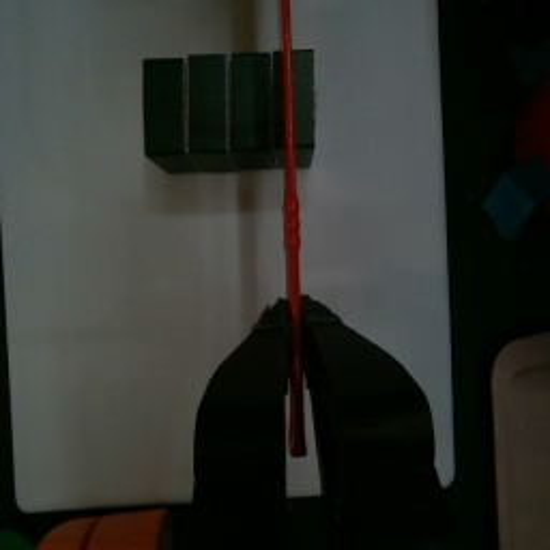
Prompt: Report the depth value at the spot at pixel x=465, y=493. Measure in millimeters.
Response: Approximately 204mm.

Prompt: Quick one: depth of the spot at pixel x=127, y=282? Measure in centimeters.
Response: Approximately 21cm.

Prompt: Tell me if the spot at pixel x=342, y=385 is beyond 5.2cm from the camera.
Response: Yes.

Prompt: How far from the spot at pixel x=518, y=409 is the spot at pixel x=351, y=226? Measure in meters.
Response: Approximately 0.13m.

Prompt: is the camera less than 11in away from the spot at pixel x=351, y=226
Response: Yes.

